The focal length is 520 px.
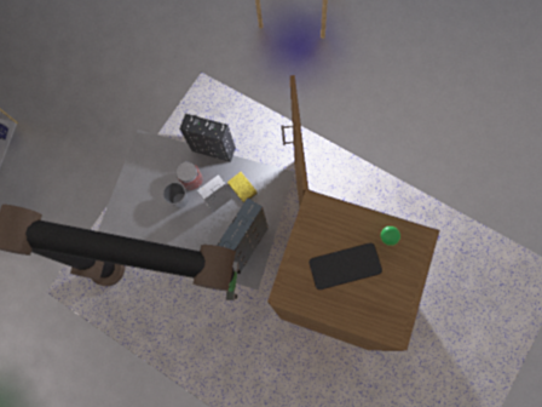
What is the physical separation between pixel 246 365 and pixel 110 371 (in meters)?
1.243

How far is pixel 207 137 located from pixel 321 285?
77.2cm

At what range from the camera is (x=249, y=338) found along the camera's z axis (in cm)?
175.0

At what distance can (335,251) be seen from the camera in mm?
1190

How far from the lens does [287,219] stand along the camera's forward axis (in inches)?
72.92

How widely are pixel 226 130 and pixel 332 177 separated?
0.422 metres

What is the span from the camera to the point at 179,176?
1.816 meters

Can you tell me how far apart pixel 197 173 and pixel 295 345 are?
26.64 inches

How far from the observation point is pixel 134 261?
125.1 cm

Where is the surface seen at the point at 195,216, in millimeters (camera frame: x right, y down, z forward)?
(-273, 46, 1876)

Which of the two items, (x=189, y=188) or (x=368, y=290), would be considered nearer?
(x=368, y=290)

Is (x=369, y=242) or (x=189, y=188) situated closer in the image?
(x=369, y=242)

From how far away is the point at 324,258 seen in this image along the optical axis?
3.866 ft

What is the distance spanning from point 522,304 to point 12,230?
154.0 centimetres

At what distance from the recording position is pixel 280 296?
1170 millimetres

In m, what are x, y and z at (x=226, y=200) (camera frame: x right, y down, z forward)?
(-0.158, -0.011, 1.861)

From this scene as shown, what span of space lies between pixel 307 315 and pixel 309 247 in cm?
15.2

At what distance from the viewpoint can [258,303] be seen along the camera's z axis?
1.780m

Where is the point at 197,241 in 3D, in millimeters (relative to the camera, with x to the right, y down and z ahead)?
(-260, 136, 1850)

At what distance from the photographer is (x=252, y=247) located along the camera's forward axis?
1765mm
